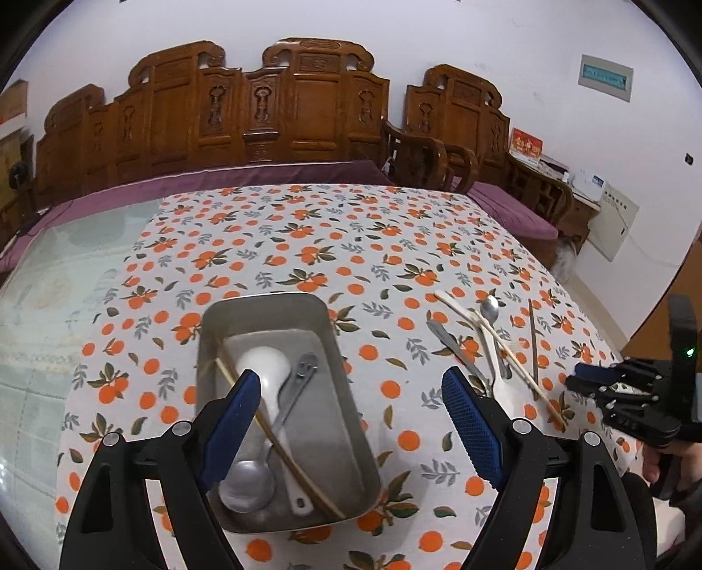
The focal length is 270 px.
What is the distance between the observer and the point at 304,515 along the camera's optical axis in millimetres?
148

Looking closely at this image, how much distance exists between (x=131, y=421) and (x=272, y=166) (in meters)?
1.099

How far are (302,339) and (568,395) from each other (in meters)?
0.359

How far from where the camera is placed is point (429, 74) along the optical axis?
42.40 inches

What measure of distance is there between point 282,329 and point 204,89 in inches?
50.34

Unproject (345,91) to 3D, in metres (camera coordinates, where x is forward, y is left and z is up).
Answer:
(1.061, 0.028, 0.919)

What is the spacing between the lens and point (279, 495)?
16.1 cm

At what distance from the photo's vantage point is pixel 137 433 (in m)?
0.172

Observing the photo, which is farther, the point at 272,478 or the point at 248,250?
the point at 248,250

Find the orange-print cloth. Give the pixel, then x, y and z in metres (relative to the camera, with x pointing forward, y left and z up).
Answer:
(397, 245), at (0.469, -0.080, 0.068)

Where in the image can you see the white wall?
(530,63)

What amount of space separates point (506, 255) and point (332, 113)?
3.381 ft

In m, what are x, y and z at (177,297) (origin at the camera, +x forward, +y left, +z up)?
(0.310, 0.230, -0.014)

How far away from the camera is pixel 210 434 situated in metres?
0.068

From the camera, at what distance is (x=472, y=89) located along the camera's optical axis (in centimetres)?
113.3

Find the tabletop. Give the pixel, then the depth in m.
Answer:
[307,228], 0.475 m

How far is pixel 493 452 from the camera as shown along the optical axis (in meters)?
0.063

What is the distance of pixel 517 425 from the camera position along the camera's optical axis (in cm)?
6.8

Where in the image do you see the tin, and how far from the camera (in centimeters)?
(352,442), 20.8 centimeters

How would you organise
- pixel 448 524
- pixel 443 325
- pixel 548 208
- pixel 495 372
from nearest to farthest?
pixel 448 524 → pixel 495 372 → pixel 443 325 → pixel 548 208

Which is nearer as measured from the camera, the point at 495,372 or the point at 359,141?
the point at 495,372
